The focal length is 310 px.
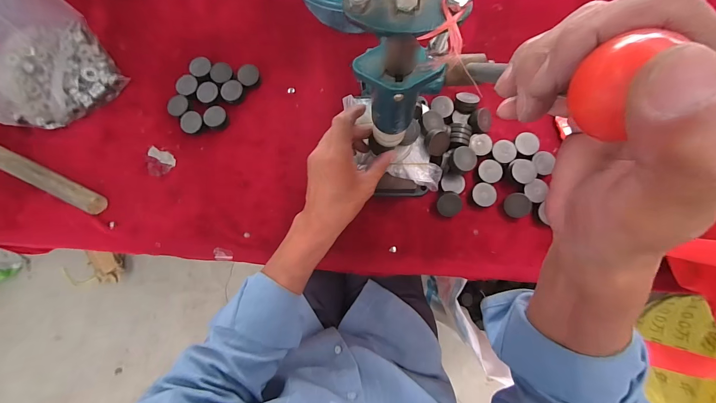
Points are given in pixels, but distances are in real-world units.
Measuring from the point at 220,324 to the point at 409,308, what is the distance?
0.974 feet

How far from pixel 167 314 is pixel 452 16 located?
1362 mm

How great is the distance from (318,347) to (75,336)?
129.9 cm

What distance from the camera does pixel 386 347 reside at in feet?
1.603

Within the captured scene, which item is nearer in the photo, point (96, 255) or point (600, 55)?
point (600, 55)

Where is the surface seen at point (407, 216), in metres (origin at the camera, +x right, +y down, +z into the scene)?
(0.069, 0.020, 0.431)

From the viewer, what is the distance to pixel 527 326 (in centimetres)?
26.6

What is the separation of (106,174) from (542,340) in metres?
0.585

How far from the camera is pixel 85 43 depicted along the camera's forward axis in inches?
18.53

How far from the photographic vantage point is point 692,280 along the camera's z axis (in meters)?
0.364

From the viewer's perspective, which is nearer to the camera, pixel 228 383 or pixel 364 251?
pixel 228 383

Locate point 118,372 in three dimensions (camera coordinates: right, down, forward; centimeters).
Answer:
(-88.7, 63.1, 113.8)

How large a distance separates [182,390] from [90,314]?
1.280 meters

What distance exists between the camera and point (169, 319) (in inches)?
45.61

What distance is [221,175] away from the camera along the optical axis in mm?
446

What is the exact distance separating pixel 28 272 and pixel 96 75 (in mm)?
1275

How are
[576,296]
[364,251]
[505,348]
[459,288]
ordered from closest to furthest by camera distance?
1. [576,296]
2. [505,348]
3. [364,251]
4. [459,288]

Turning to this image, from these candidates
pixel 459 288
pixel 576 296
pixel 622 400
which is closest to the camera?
pixel 576 296

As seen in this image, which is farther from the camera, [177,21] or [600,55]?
[177,21]

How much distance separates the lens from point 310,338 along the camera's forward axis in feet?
1.554

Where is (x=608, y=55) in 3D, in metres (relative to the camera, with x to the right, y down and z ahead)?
(0.083, -0.049, 0.102)

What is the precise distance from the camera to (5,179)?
45.4 cm

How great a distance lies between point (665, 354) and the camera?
1.026ft
